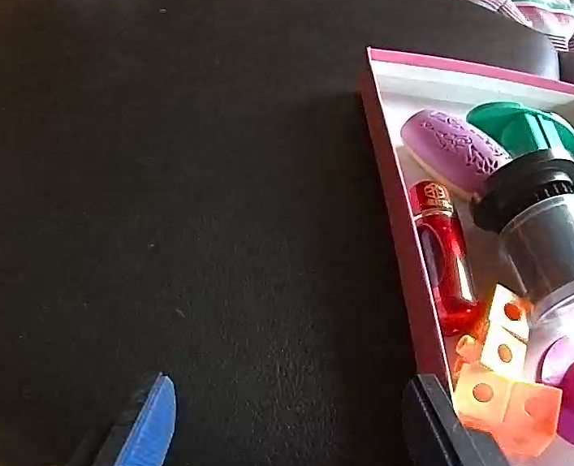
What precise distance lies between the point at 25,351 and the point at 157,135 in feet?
0.475

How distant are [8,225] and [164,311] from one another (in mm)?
98

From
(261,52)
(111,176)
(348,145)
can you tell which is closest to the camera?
(111,176)

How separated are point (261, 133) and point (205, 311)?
0.122 metres

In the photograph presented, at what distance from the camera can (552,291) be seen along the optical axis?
0.603 feet

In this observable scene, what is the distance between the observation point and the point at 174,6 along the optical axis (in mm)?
396

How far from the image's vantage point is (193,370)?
0.185 m

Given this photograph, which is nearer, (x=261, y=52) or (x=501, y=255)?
(x=501, y=255)

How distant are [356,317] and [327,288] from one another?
18mm

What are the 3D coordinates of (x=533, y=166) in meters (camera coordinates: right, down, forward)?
(0.107, -0.030, 0.198)

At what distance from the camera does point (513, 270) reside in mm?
221

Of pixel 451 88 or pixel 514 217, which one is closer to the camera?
pixel 514 217

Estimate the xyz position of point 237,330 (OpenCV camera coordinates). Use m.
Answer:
(-0.020, 0.039, 0.198)

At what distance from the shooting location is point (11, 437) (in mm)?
155

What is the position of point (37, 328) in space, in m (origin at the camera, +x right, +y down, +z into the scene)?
(-0.104, 0.039, 0.188)

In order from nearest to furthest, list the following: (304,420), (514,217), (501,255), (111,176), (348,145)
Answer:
(304,420) → (514,217) → (501,255) → (111,176) → (348,145)

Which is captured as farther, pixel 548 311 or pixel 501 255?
pixel 501 255

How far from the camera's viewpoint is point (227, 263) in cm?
22.0

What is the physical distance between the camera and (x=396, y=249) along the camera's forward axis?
218 mm

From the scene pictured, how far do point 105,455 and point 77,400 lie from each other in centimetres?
10.2

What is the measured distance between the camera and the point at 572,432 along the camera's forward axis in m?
0.168

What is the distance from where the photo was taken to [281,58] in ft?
1.138

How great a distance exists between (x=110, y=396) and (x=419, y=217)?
0.147 meters
